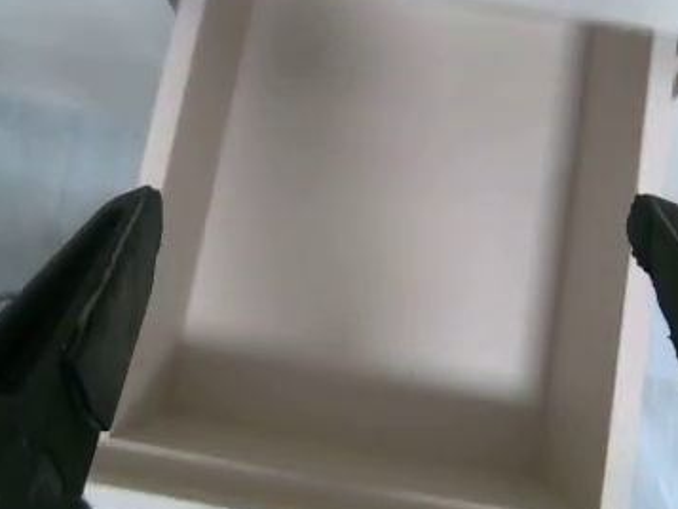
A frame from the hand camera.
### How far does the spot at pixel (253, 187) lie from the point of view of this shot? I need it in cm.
About 56.9 cm from the camera.

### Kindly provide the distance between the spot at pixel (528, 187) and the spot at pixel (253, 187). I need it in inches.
~10.0 in

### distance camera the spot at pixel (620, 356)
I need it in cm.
Close to 42.5 cm.

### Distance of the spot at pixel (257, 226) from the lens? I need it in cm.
The spot at pixel (257, 226) sits about 56.7 cm away.

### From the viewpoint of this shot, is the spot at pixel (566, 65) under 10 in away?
no

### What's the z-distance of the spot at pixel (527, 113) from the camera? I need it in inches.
It's about 22.7 in away.

